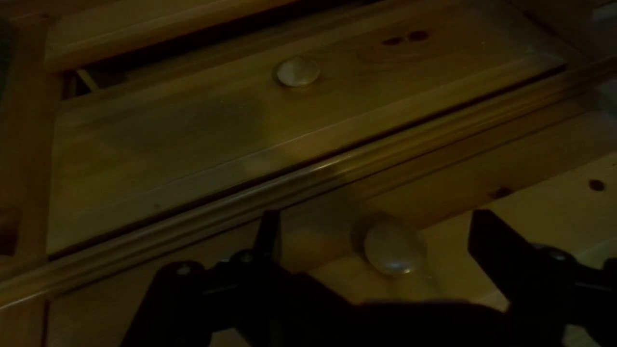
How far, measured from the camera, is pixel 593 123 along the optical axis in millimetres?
317

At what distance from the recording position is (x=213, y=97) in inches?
14.19

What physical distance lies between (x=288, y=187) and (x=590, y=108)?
0.286 m

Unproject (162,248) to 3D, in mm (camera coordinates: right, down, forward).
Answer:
(-115, 57, 275)

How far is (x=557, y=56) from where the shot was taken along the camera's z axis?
0.355m

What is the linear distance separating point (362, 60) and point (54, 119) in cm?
32.2

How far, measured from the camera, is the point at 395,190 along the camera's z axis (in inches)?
11.63

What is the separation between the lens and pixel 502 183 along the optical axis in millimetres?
292

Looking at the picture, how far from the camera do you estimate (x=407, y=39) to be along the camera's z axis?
388mm

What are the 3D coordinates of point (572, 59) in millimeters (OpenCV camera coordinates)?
(261, -116, 351)

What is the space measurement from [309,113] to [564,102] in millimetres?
239

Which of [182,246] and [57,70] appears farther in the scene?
[57,70]

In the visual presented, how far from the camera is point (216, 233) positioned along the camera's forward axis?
282 millimetres

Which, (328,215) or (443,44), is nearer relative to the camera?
(328,215)

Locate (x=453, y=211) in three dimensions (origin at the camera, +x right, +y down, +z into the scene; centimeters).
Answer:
(11.4, 2.9, 28.1)

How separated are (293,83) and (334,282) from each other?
0.665ft

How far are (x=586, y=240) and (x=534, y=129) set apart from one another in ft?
0.365

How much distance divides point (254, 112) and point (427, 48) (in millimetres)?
197

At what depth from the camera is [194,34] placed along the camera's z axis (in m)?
0.434

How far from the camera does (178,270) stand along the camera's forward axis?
0.347ft

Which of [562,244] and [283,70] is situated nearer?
[562,244]
